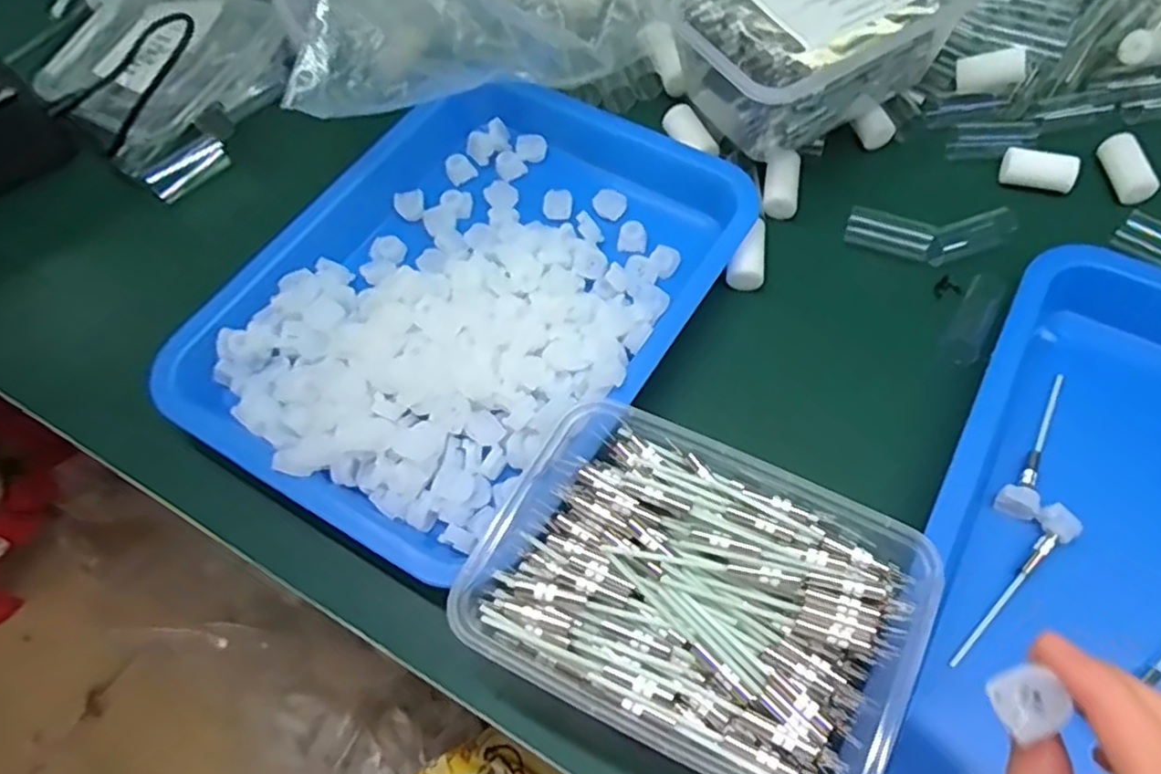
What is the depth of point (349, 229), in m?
0.366
